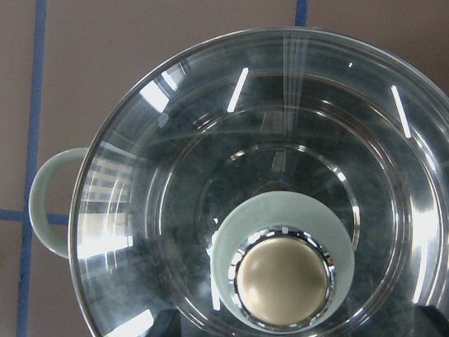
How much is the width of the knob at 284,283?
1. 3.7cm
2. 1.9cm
1.
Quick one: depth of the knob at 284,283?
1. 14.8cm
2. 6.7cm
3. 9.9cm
1.
